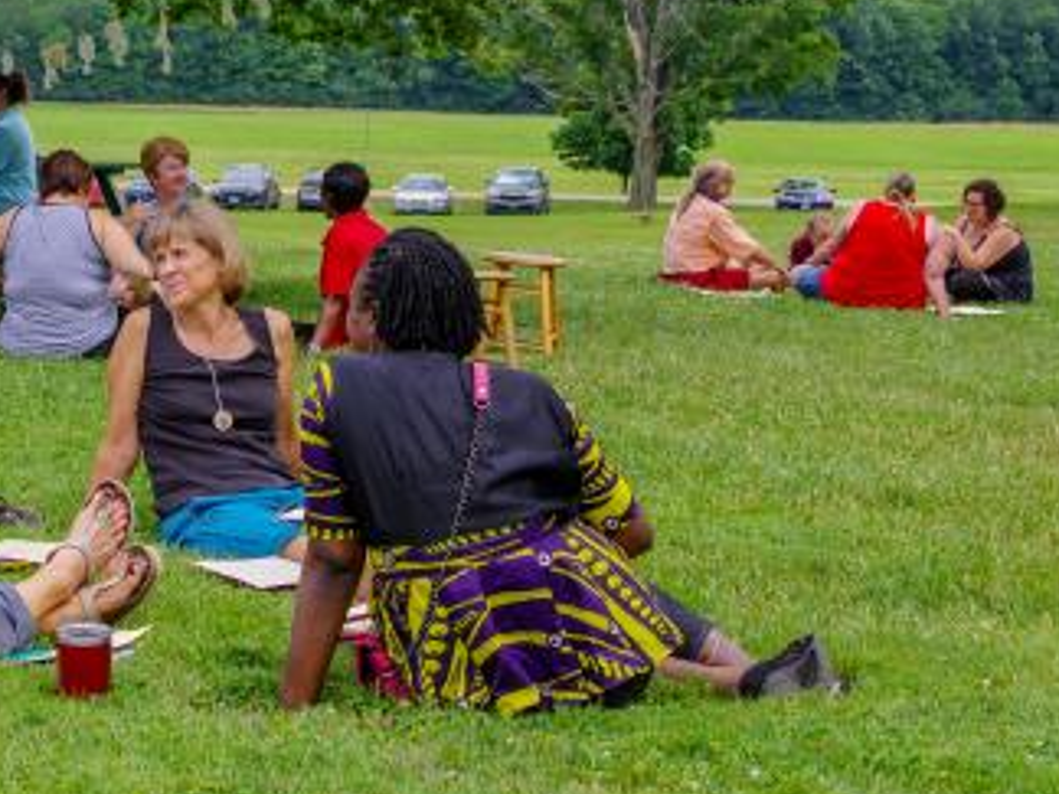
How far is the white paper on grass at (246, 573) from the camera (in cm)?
779.7
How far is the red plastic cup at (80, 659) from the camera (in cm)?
614.5
